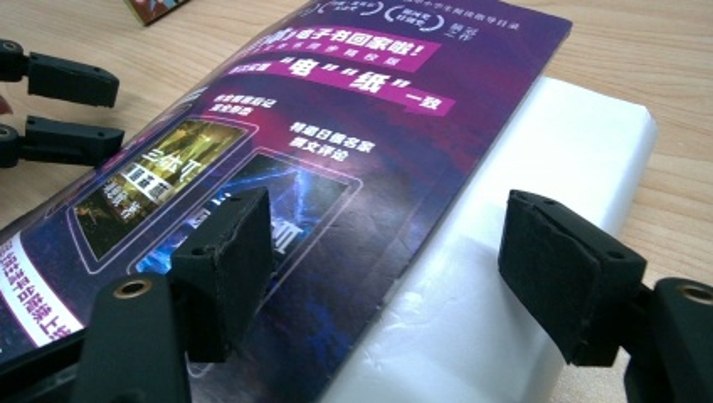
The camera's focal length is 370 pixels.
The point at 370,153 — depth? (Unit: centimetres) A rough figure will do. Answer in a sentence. The z-distance from the camera to the point at 370,153 is 12cm.
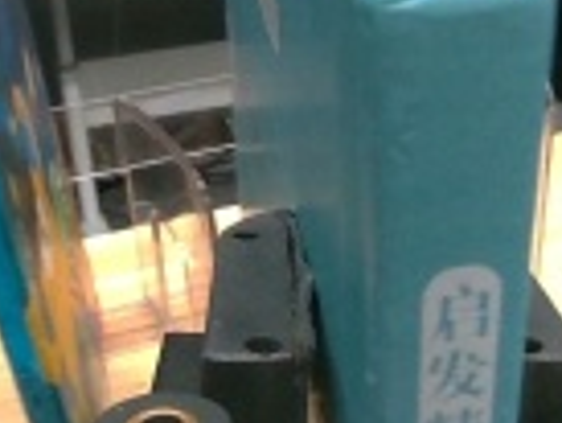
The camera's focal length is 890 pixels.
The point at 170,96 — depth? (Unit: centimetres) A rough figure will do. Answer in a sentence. The z-distance from the camera to the point at 170,96 is 202cm.
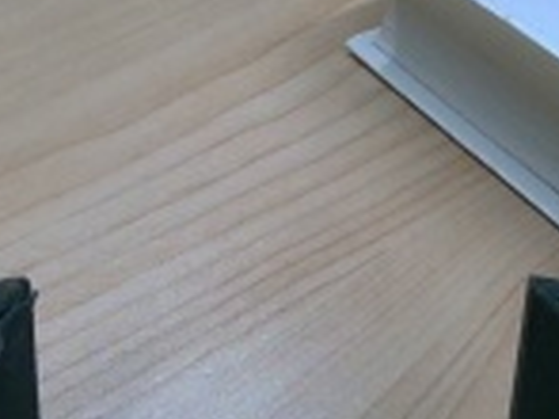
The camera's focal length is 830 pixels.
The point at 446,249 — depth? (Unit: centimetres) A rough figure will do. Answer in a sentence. The z-distance from the camera to the point at 446,249 is 18cm.
